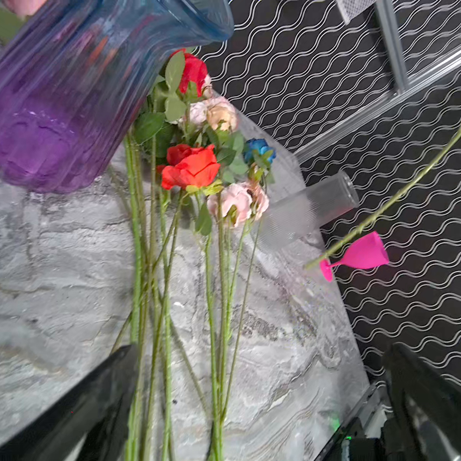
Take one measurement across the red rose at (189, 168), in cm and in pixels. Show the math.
True size ≈ 7.1 cm
Edge pixels: (162, 174), (218, 163)
Apparent size = sqrt((218 - 162)^2 + (174 - 163)^2) = 57 px
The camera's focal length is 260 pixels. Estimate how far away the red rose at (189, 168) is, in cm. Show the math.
Depth = focal length * true size / apparent size = 260 * 7.1 / 57 = 32.4 cm
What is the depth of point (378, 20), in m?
0.607
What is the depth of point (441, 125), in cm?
75.0
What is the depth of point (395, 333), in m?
0.717
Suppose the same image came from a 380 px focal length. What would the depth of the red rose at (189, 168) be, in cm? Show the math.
Depth = focal length * true size / apparent size = 380 * 7.1 / 57 = 47.3 cm
